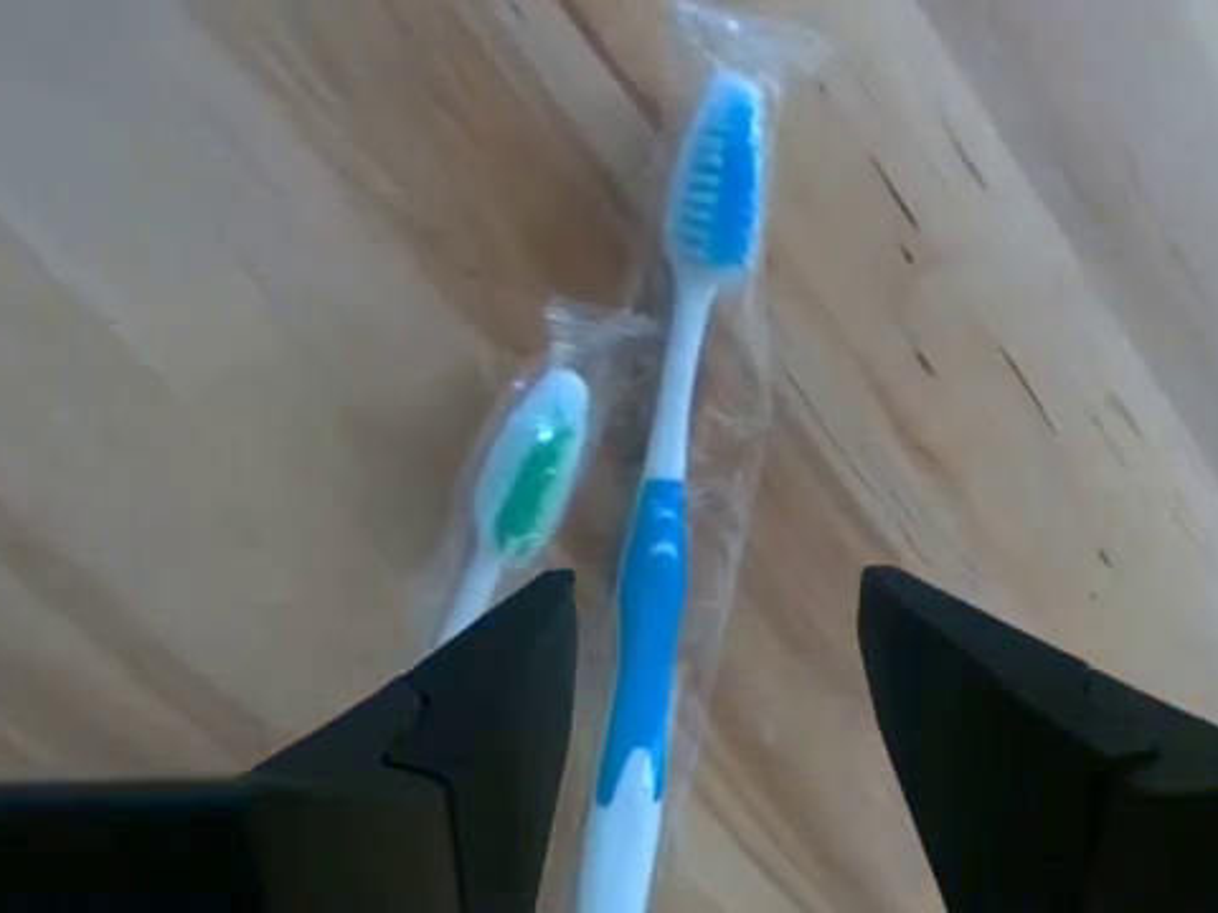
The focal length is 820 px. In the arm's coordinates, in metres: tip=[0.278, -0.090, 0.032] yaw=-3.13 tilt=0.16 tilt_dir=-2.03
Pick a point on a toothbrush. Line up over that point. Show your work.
Toothbrush: at (531, 460)
Where the gripper would land: (697, 510)
Gap right in the image: about -0.028 m
Gap up in the image: about 0.011 m
Image right, in the arm's axes = (cos(yaw), sin(yaw)) = (cos(-3.13), sin(-3.13)) = (-1.000, -0.012)
Image up, in the arm's axes = (-sin(yaw), cos(yaw)) = (0.012, -1.000)
Move = gap right * image right + gap up * image up = -0.028 * (-1.000, -0.012) + 0.011 * (0.012, -1.000) = (0.028, -0.011) m
Target = tip + move = (0.278, -0.090) + (0.028, -0.011) = (0.306, -0.101) m
Distance to move = sqrt(0.028^2 + (-0.011)^2) = 0.030 m
Lined up before the move (within 0.02 m)? 0.030 >= 0.02, so no
